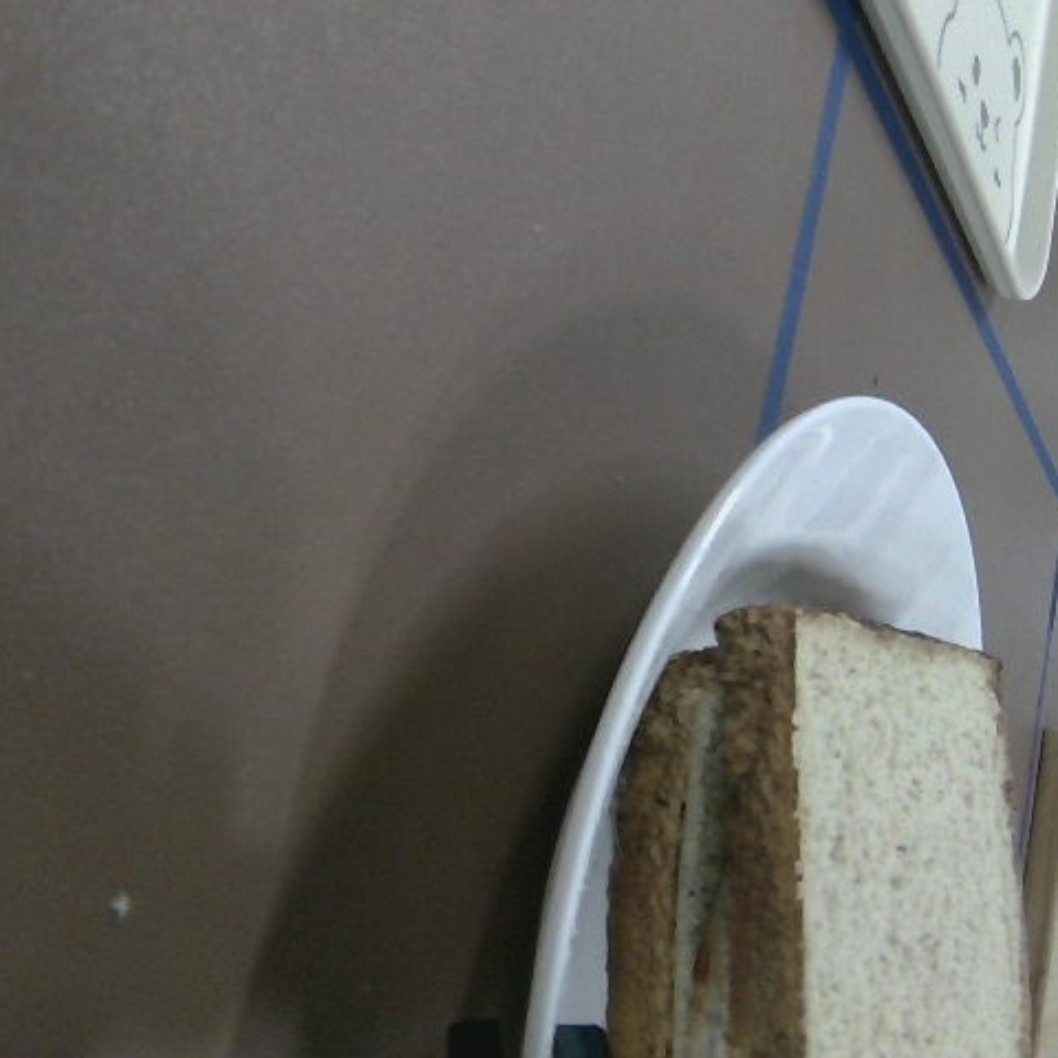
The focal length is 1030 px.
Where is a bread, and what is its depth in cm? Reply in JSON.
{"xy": [666, 1012], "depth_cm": 15.8}
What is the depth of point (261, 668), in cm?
13.4
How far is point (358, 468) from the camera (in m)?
0.145
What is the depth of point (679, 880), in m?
0.160
